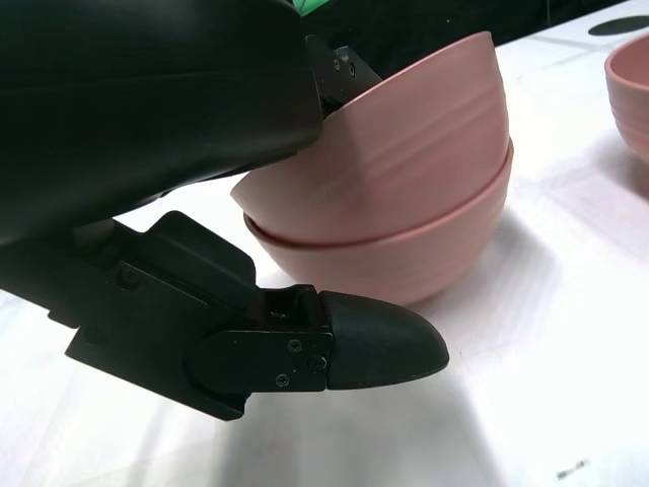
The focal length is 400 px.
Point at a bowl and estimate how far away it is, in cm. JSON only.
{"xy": [413, 147], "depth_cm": 11.3}
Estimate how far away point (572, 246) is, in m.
0.187
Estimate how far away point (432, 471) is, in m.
0.126
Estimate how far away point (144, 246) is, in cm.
8.6
